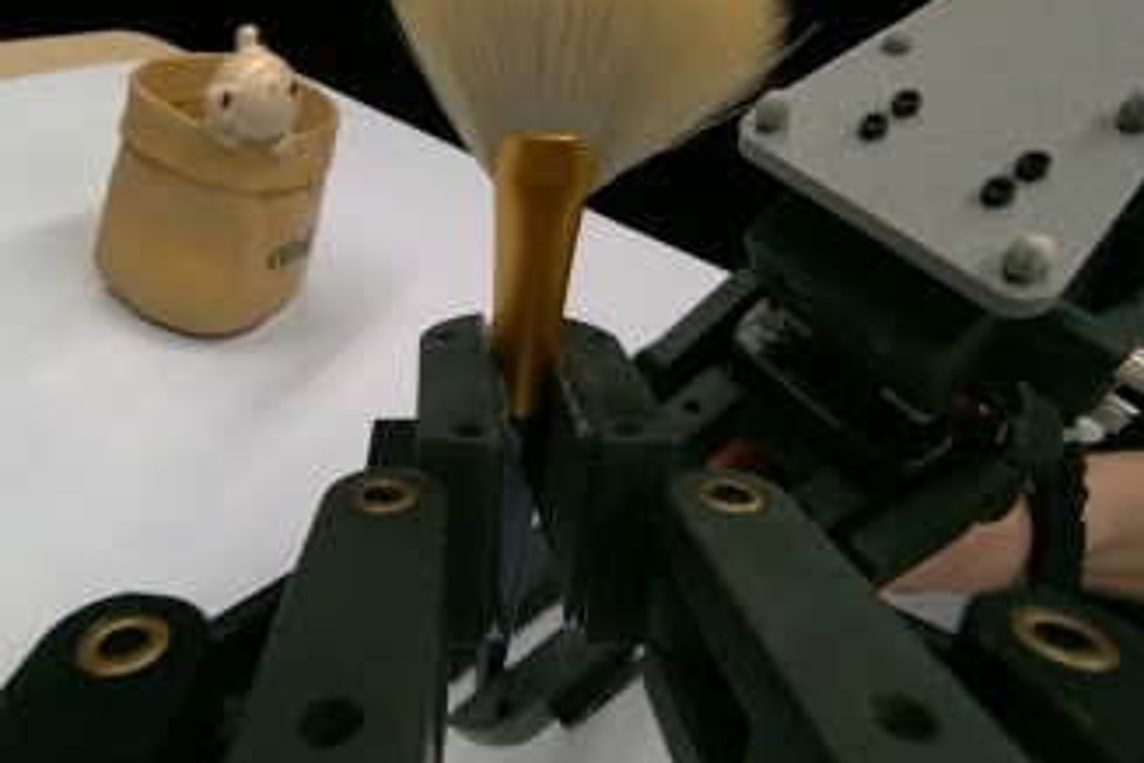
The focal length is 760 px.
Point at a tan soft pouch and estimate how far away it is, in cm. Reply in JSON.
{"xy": [211, 211], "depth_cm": 24.8}
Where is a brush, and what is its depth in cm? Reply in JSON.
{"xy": [589, 57], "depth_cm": 8.4}
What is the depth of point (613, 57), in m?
0.08
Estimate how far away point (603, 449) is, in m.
0.08
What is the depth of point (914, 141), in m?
0.12
